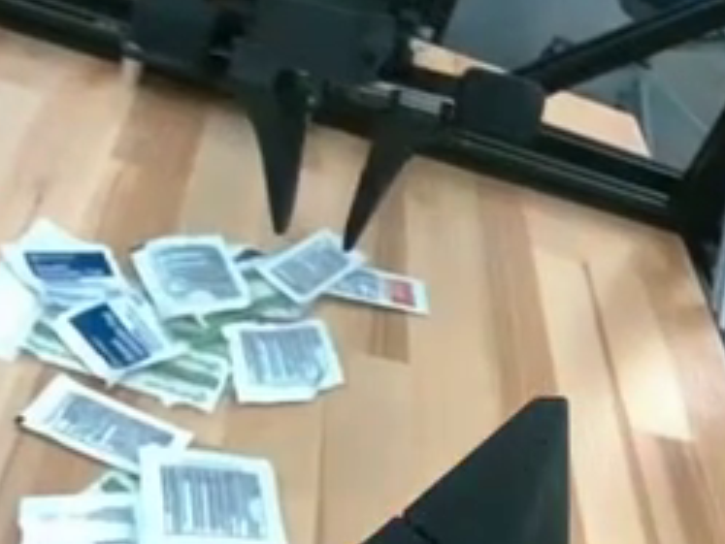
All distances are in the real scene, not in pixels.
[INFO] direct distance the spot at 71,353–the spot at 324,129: 10.7 in
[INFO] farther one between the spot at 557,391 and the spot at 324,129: The spot at 324,129
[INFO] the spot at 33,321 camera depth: 18.2 in
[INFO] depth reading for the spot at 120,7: 26.4 in
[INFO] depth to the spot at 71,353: 17.8 in
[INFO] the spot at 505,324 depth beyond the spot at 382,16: 7.2 in
